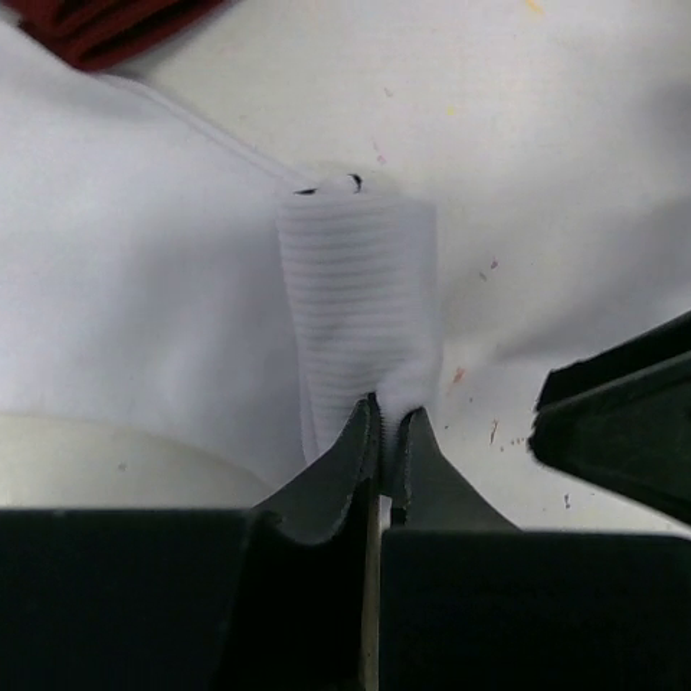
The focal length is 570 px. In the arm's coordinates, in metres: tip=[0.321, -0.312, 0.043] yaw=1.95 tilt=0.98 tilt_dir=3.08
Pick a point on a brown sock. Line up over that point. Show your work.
Brown sock: pixel (105, 22)
Going straight down, the gripper lands at: (346, 402)
Error right in the image ≈ -0.067 m
Error up in the image ≈ 0.089 m
Image right, in the arm's axes = (cos(yaw), sin(yaw)) = (cos(1.95), sin(1.95)) = (-0.370, 0.929)
Image up, in the arm's axes = (-sin(yaw), cos(yaw)) = (-0.929, -0.370)
Move = error right × image right + error up × image up = -0.067 × (-0.370, 0.929) + 0.089 × (-0.929, -0.370) = (-0.058, -0.095) m
New position = tip + move = (0.321, -0.312) + (-0.058, -0.095) = (0.263, -0.407) m
Distance to move = √((-0.058)² + (-0.095)²) = 0.111 m
Lined up before the move (within 0.02 m)? 0.111 ≥ 0.02, so no
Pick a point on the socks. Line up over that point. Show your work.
Socks: pixel (357, 310)
Going straight down, the gripper lands at: (346, 402)
Error right in the image ≈ -0.010 m
Error up in the image ≈ 0.027 m
Image right, in the arm's axes = (cos(yaw), sin(yaw)) = (cos(1.95), sin(1.95)) = (-0.370, 0.929)
Image up, in the arm's axes = (-sin(yaw), cos(yaw)) = (-0.929, -0.370)
Move = error right × image right + error up × image up = -0.010 × (-0.370, 0.929) + 0.027 × (-0.929, -0.370) = (-0.021, -0.019) m
New position = tip + move = (0.321, -0.312) + (-0.021, -0.019) = (0.300, -0.331) m
Distance to move = √((-0.021)² + (-0.019)²) = 0.028 m
Lined up before the move (within 0.02 m)? 0.028 ≥ 0.02, so no
